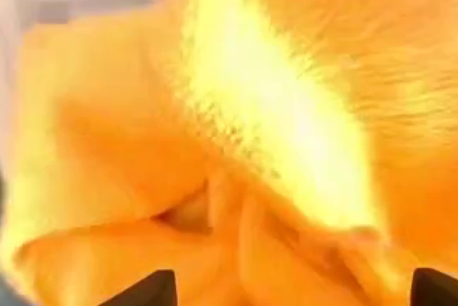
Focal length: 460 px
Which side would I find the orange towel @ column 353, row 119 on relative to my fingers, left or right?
Pretty sure it's right.
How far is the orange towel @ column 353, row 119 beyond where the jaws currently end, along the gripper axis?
Looks like 2.5 centimeters.
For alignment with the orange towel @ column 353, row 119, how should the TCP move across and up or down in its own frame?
It's 1.5 centimeters to the right and 3.6 centimeters up.
